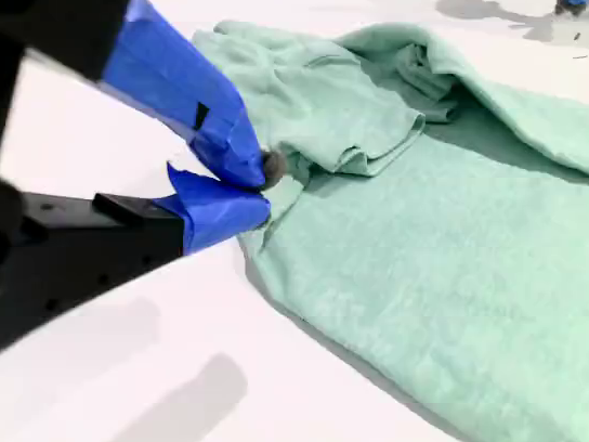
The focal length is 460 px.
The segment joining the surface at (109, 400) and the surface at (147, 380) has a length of 1 cm.
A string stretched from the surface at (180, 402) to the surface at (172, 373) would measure 1 cm.
